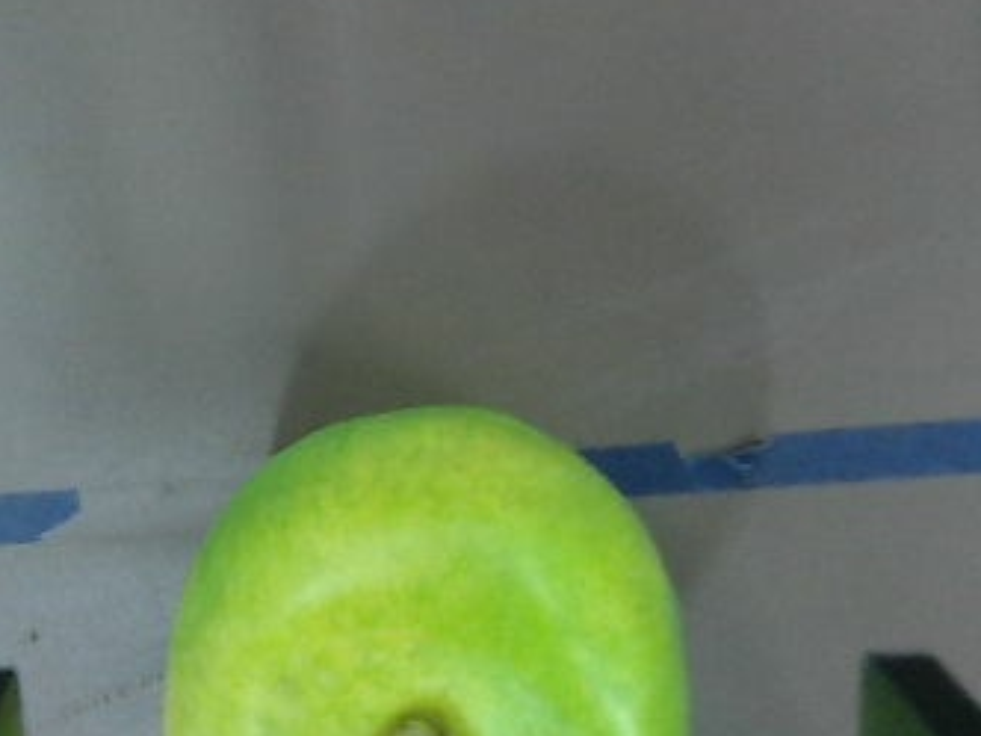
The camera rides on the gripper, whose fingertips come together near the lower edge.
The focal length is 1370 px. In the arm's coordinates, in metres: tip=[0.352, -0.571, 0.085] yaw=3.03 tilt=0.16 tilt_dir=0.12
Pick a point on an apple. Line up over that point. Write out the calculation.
Apple: pixel (426, 675)
Spot straight below the gripper: (453, 591)
Offset right in the picture ≈ -0.004 m
Offset up in the picture ≈ -0.011 m
Picture right, in the arm's axes = (cos(yaw), sin(yaw)) = (cos(3.03), sin(3.03)) = (-0.994, 0.111)
Picture up, in the arm's axes = (-sin(yaw), cos(yaw)) = (-0.111, -0.994)
Move = offset right · picture right + offset up · picture up = -0.004 · (-0.994, 0.111) + (-0.011) · (-0.111, -0.994) = (0.005, 0.010) m
New position = tip + move = (0.352, -0.571) + (0.005, 0.010) = (0.357, -0.561) m
Distance to move = √(0.005² + 0.010²) = 0.011 m
Lined up before moving (within 0.02 m)? 0.011 < 0.02, so yes
